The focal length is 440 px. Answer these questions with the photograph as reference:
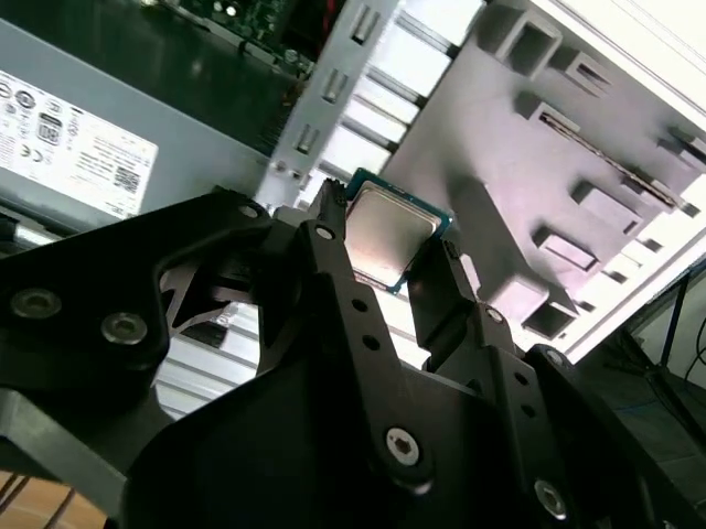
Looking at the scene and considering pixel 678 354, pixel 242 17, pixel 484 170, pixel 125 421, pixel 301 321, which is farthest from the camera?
pixel 678 354

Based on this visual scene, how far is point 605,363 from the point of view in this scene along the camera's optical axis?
1606 millimetres

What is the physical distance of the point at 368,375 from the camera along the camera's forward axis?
0.07 meters

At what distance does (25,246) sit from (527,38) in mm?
304

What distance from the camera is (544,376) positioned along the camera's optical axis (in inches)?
4.33

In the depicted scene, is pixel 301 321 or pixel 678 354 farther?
pixel 678 354

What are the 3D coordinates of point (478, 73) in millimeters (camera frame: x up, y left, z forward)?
(133, -89, 305)

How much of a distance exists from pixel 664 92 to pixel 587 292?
18.3cm

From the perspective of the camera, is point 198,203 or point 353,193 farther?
point 353,193

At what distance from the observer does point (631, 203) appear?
35.4 centimetres

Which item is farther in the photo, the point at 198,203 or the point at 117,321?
the point at 198,203

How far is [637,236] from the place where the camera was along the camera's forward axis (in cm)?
37.1

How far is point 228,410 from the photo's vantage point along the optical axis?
0.210 feet

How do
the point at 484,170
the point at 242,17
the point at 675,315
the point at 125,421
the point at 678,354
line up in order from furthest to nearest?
the point at 678,354
the point at 675,315
the point at 484,170
the point at 242,17
the point at 125,421

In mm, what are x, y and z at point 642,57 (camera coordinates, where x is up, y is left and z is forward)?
(141, -201, 298)

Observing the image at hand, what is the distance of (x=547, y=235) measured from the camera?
0.36 metres

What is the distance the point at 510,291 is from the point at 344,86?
14.1cm

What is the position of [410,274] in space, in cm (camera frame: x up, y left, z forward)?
(-0.5, -2.2, 16.2)

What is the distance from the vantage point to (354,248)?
154 mm

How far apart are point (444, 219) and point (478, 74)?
0.663ft

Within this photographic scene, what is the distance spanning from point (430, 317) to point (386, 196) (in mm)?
43

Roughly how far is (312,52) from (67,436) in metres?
0.15

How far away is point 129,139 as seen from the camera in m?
0.18
